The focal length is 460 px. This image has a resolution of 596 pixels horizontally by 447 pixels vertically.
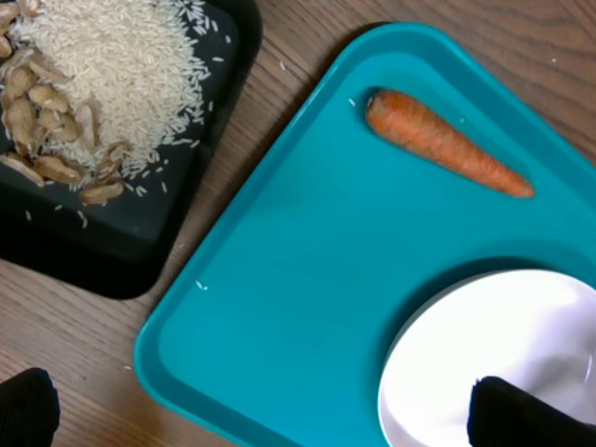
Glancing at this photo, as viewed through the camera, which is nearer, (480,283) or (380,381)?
(480,283)

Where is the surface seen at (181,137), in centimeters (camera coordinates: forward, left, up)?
(27.7, 7.1, 5.2)

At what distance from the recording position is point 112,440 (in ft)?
1.11

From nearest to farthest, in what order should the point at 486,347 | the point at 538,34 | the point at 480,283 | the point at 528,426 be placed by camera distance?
the point at 528,426
the point at 538,34
the point at 480,283
the point at 486,347

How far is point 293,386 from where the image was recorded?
348mm

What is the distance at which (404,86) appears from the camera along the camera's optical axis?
0.957 feet

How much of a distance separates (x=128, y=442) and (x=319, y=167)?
25.4cm

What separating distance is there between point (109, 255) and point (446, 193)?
228 mm

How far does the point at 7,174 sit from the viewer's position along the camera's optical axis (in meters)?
0.27

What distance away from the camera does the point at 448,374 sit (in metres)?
0.36

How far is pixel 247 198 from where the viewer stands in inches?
11.59

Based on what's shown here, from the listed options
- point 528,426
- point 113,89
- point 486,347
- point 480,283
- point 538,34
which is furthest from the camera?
point 486,347

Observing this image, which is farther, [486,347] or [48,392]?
[486,347]

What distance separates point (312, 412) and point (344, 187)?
18.0 cm

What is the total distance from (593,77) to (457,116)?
0.301ft

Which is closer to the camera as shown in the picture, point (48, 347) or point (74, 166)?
point (74, 166)

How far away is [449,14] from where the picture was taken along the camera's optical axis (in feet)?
0.93

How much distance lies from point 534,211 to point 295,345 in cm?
19.4

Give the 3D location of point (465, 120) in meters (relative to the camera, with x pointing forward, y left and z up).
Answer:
(0.304, -0.106, 0.066)

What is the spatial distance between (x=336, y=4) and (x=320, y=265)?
0.538ft

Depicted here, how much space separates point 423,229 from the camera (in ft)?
1.06

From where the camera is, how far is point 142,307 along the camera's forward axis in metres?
0.31

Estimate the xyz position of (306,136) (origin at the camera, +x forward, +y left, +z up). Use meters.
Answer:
(0.293, -0.005, 0.055)
